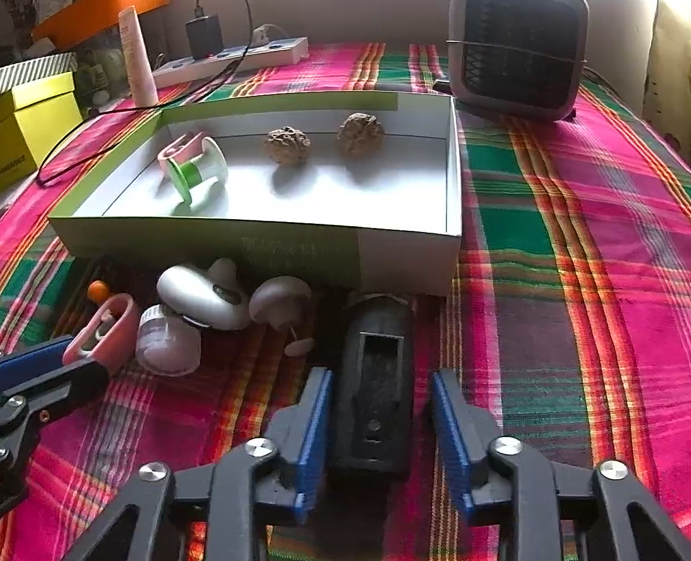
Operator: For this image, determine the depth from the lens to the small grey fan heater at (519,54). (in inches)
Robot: The camera is 8.7 in from the small grey fan heater at (519,54).
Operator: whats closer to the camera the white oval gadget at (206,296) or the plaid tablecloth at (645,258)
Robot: The closer one is the white oval gadget.
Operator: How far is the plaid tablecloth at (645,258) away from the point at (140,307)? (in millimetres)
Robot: It comes to 278 mm.
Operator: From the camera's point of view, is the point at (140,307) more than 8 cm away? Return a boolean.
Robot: true
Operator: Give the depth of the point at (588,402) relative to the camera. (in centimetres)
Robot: That's 11.1 cm.
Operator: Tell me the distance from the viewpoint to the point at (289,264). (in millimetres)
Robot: Looks like 150 mm.
